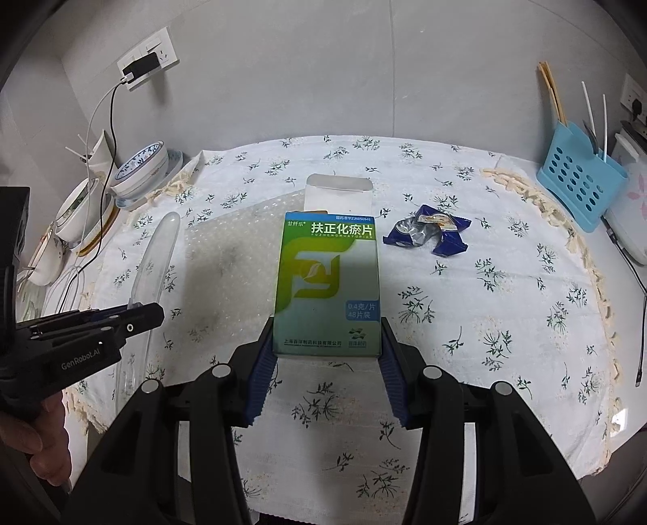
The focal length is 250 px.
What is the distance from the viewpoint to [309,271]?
0.380 feet

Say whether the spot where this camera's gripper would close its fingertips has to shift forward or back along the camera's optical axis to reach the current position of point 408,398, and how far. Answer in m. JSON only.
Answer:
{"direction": "back", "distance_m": 0.065}

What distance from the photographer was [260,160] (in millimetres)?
419

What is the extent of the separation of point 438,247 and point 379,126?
0.901ft

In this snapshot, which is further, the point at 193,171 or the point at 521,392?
the point at 193,171

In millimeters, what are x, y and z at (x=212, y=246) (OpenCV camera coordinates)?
(-160, -23, 312)

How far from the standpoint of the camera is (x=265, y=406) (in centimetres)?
19.7

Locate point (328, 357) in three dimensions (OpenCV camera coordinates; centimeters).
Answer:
(0.0, 4.0, 10.1)

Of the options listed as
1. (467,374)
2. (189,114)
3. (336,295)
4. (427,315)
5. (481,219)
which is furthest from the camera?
(189,114)

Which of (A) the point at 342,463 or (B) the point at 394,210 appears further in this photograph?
(B) the point at 394,210

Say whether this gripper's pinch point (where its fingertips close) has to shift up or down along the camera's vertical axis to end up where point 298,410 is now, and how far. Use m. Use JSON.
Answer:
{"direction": "down", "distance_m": 0.095}

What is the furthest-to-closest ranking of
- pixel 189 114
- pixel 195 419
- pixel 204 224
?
1. pixel 189 114
2. pixel 204 224
3. pixel 195 419

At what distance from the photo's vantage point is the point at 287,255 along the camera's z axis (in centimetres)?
11.9

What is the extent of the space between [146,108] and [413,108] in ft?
1.860

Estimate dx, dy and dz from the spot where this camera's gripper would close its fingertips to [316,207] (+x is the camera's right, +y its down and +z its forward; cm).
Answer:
(-1.0, -7.4, 3.2)

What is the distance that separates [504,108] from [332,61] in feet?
1.018

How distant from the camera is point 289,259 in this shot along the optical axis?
118mm

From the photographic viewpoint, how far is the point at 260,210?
0.337 metres

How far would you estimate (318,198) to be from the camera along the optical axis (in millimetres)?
161

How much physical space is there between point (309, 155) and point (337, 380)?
361 mm

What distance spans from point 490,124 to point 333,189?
1.297 ft

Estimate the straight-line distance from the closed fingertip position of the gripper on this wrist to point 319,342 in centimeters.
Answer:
2.8

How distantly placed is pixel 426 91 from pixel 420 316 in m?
0.358

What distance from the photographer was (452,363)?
199mm

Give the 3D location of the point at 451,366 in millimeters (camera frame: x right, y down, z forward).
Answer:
(113, 95, 197)

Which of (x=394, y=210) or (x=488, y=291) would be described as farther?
(x=394, y=210)

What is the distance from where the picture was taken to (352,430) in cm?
17.8
